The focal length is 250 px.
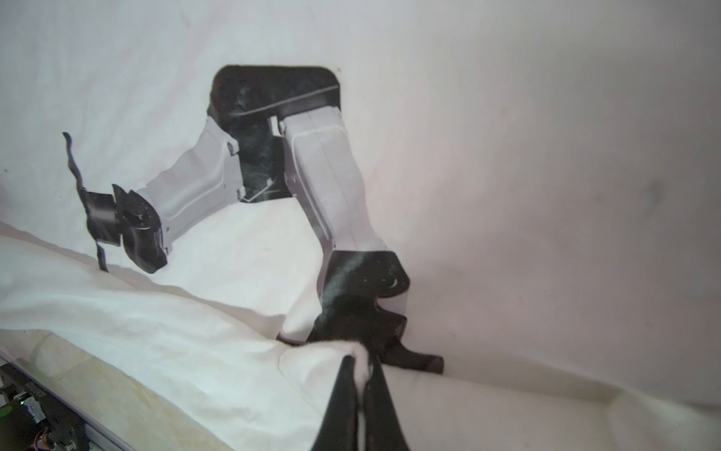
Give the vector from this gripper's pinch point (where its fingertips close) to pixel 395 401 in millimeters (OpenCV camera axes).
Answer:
(20, 32, 32)

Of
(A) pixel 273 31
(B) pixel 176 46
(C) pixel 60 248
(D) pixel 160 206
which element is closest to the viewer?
(A) pixel 273 31

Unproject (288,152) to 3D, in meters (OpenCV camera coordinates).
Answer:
(-0.035, -0.034, 0.126)

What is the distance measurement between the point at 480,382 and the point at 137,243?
240mm

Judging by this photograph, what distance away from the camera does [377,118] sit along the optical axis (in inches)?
4.23

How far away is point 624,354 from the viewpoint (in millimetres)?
96

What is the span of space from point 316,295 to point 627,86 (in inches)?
5.76

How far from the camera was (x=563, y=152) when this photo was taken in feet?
0.29

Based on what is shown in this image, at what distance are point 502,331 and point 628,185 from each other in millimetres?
67

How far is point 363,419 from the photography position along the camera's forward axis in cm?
7.5

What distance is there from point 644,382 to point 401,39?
153 mm

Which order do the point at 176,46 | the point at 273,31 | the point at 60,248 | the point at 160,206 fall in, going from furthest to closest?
1. the point at 60,248
2. the point at 160,206
3. the point at 176,46
4. the point at 273,31

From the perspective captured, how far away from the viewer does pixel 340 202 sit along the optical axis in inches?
4.84

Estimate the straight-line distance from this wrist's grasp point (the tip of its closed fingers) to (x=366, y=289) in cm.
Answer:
4.0

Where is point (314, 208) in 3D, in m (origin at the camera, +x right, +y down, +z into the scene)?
(-0.022, -0.008, 0.128)

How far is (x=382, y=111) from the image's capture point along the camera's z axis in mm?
106

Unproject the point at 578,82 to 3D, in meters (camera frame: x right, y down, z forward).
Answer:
(0.073, -0.044, 0.083)

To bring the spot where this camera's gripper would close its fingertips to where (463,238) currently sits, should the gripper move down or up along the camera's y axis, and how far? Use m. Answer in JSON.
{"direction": "up", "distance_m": 0.045}

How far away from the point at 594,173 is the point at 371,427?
0.10 m

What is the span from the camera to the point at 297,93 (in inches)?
4.57

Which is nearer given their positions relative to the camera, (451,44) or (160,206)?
(451,44)

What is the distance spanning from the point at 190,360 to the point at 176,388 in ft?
0.16

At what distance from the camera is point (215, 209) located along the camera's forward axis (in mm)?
152

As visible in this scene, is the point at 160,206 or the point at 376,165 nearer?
the point at 376,165

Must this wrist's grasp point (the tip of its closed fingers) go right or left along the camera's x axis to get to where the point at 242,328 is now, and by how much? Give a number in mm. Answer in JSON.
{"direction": "left", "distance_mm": 76}

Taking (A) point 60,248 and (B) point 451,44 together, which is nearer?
(B) point 451,44

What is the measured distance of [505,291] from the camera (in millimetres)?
106
